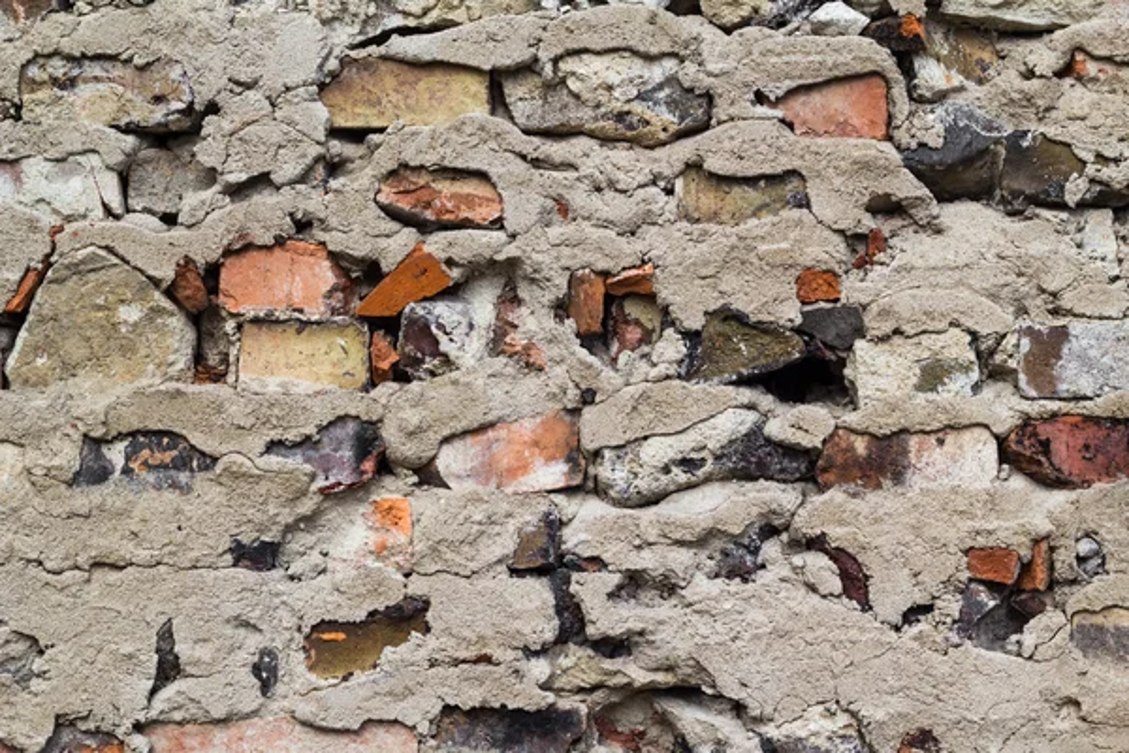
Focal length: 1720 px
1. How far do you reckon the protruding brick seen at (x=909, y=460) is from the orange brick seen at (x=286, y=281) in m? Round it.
0.7
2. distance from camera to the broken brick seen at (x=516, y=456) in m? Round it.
2.0
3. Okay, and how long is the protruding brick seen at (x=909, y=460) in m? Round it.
0.2
